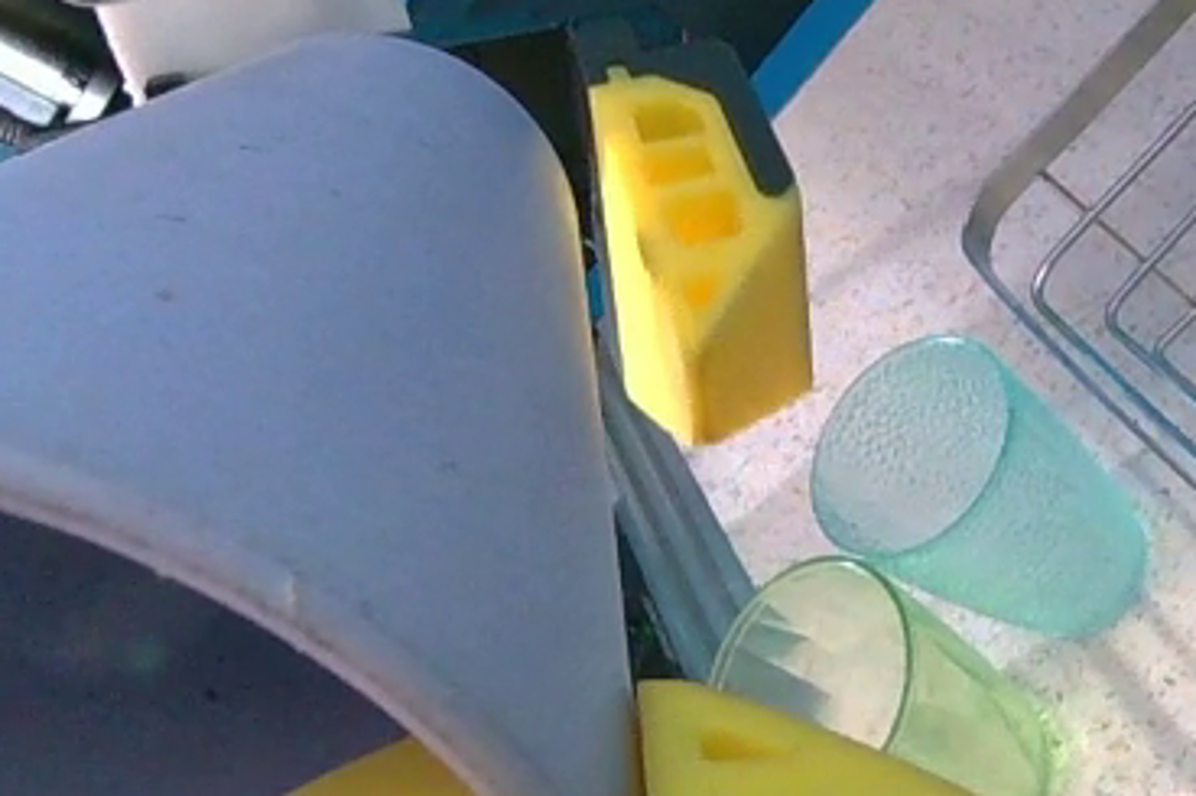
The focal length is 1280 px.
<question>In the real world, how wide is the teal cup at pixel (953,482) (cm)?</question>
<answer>6.7 cm</answer>
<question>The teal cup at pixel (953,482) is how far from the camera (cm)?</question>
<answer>37.2 cm</answer>
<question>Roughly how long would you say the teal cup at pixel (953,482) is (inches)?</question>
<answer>4.4 in</answer>
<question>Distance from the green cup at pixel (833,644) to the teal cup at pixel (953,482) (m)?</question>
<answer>0.065 m</answer>
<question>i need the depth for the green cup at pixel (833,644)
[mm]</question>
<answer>391 mm</answer>
